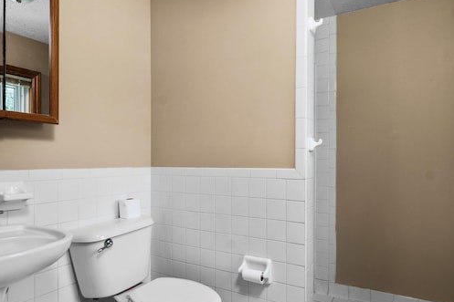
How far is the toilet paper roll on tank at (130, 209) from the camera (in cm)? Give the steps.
Opposite edges: (118, 208), (141, 208)
Physical span: about 14.2 cm
Apparent span = 141 - 118 = 23 px
Focal length: about 300 px
Distance = focal length * physical span / apparent span = 300 * 14.2 / 23 = 185.2 cm
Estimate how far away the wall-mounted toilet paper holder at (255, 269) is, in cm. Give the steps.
Opposite edges: (238, 270), (272, 270)
Physical span: about 18.8 cm
Apparent span = 272 - 238 = 34 px
Distance = focal length * physical span / apparent span = 300 * 18.8 / 34 = 165.9 cm
